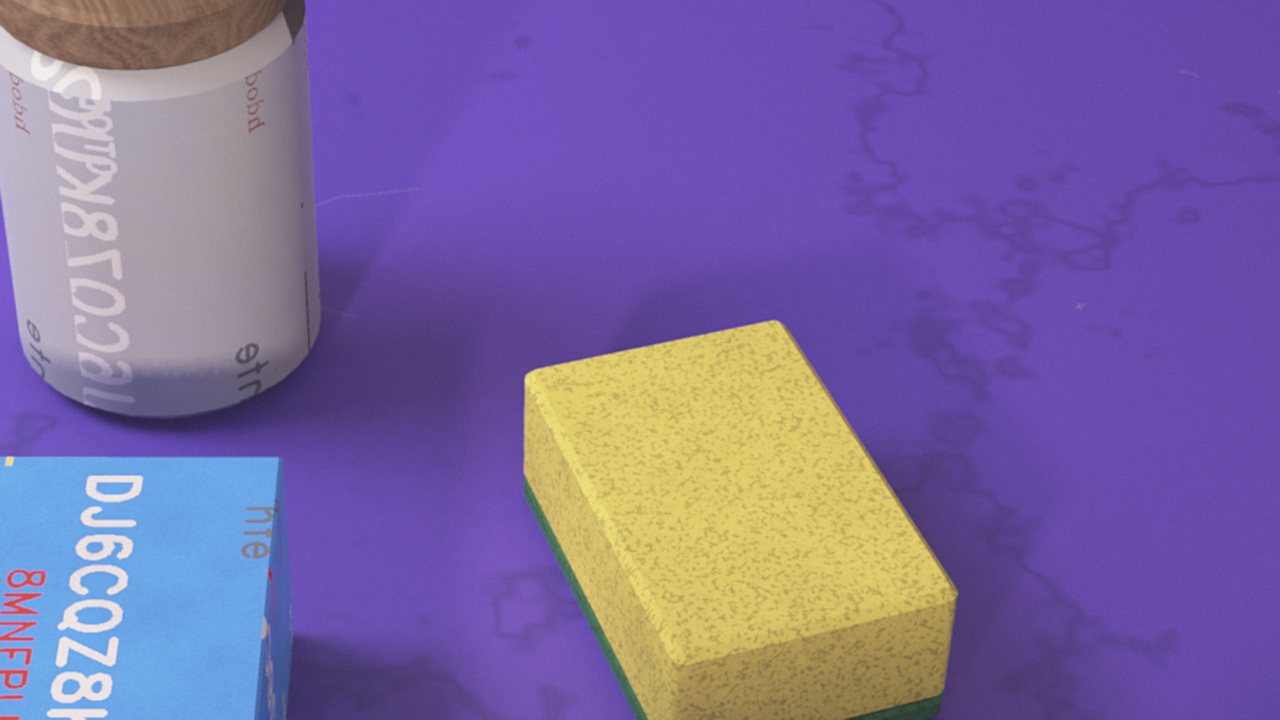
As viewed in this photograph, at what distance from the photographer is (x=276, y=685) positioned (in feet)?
1.986

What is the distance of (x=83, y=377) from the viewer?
0.701m

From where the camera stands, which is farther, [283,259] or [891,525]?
[283,259]

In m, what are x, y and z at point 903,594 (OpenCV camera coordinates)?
(0.057, 0.051, 0.615)

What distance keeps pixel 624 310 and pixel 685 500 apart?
0.414 feet

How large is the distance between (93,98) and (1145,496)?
0.273 meters

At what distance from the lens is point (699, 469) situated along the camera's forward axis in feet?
2.115

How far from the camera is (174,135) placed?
0.653 m

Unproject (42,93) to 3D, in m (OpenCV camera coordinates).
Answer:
(-0.137, -0.061, 0.649)

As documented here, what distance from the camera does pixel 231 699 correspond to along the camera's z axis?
563mm

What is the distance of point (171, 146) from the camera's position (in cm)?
65.5

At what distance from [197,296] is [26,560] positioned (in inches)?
4.34

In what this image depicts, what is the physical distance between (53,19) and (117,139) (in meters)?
0.032

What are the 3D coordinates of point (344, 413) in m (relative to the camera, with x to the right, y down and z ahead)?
(-0.075, 0.014, 0.717)

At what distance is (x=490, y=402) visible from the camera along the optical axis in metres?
0.722

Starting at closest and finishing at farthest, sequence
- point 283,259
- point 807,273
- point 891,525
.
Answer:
point 891,525 → point 283,259 → point 807,273

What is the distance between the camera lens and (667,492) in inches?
25.13

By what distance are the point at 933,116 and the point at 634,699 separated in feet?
0.853

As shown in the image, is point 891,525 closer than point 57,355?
Yes

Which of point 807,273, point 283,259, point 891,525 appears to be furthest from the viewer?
point 807,273

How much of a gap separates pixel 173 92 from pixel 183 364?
0.079 metres

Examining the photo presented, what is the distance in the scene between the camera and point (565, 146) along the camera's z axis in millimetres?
812
